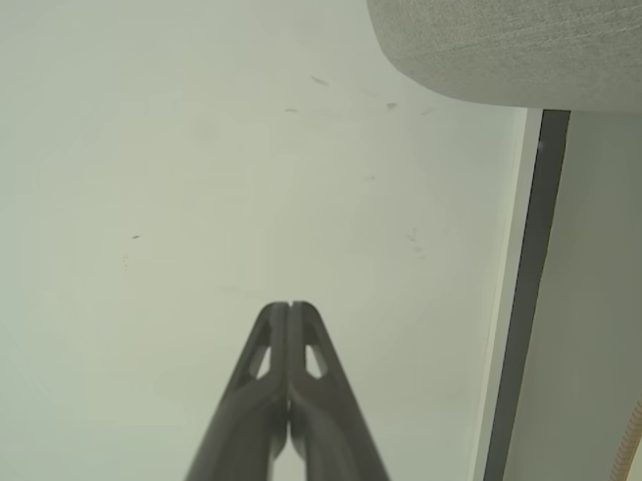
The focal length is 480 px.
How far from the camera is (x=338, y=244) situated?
663 mm

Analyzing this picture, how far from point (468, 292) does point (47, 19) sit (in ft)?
2.09

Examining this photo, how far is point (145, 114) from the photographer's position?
58.1 cm

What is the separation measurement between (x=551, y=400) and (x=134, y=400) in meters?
0.64

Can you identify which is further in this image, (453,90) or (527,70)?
(453,90)

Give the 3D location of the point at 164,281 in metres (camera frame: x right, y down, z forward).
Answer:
(-0.216, 0.056, 0.642)

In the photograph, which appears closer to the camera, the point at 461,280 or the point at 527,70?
the point at 527,70

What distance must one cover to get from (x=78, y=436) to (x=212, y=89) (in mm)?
549

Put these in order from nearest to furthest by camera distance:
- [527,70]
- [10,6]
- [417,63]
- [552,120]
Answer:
[527,70]
[417,63]
[10,6]
[552,120]

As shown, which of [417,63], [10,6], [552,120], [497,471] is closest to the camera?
[417,63]

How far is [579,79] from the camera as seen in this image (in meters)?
0.25

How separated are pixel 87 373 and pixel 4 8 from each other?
465mm

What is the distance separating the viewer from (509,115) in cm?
64.4

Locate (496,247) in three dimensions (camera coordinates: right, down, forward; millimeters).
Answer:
(255, 11, 700)

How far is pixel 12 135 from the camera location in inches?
22.09

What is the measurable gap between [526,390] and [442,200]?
362 mm

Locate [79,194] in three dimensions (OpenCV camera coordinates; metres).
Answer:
(-0.303, -0.058, 0.593)

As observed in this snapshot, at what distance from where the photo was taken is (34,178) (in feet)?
1.90

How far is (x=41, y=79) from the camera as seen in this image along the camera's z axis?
552 mm

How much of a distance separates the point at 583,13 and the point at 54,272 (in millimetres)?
631

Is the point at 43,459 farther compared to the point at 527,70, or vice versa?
the point at 43,459

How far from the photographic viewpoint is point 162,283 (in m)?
0.64

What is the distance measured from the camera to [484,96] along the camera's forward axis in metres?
0.38
